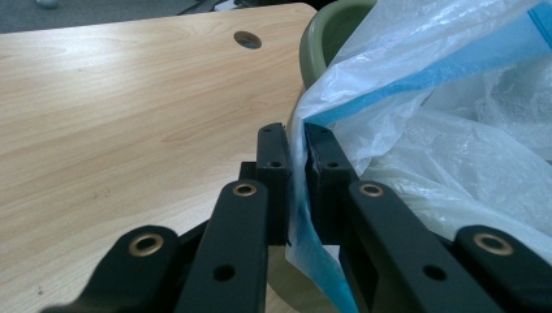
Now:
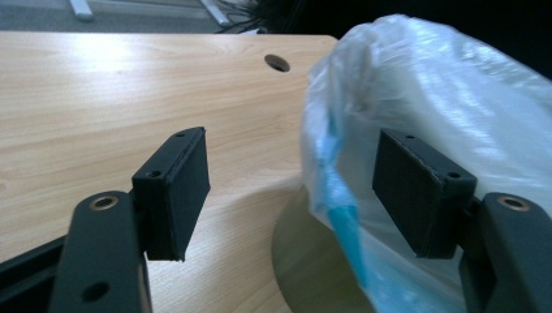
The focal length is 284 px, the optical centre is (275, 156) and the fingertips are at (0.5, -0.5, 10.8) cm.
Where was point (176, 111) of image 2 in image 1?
[143, 105]
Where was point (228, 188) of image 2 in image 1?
[203, 178]
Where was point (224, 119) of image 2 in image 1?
[195, 107]
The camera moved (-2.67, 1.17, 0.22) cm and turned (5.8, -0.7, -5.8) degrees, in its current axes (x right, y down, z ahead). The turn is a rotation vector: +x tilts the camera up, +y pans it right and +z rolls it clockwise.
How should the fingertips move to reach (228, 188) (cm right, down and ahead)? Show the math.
In image 1: (203, 178)
Lens distortion: small
Corrected for the turn = (203, 178) rotated by (-5.8, 0.7, 5.8) degrees = (203, 200)
Parallax in x = 203 - 228 = -25 px
Pixels from centre = 203 - 275 = -72 px
Depth = (focal length · move right - pixels from centre · move ahead) / parallax = (284 · (-2.67) - (-72) · 0.22) / (-25) = (-758.28 - (-15.84)) / (-25) = -742.44 / (-25) = 29.7 cm
Right of the camera = (x - centre x) · depth / focal length = (228 - 275) · 29.7 / 284 = -4.9 cm
Down from the camera = (y - centre y) · depth / focal length = (188 - 156) · 29.7 / 284 = 3.3 cm
From the fingertips = (right, down, depth) - fingertips = (-4.9, 3.3, 29.7) - (0.5, -0.5, 10.8) = (-5.4, 3.8, 18.9) cm
Would closing now pinch that exact spot? no
